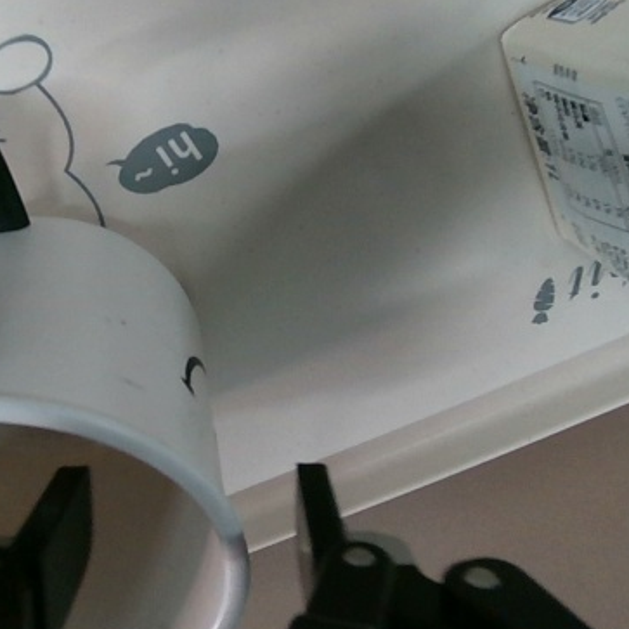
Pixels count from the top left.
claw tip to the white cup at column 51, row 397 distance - 2.7 in
